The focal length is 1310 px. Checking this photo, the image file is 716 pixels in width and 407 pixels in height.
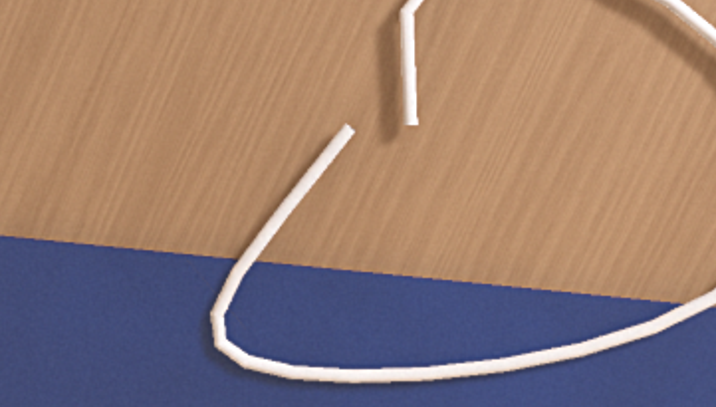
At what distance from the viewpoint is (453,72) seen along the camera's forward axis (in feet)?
1.041

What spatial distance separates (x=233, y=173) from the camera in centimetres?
32.4

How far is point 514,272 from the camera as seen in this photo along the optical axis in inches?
12.78

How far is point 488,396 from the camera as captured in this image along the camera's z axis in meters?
0.328

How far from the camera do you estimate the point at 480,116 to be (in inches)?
12.55

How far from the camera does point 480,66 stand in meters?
0.317

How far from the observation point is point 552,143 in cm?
31.9
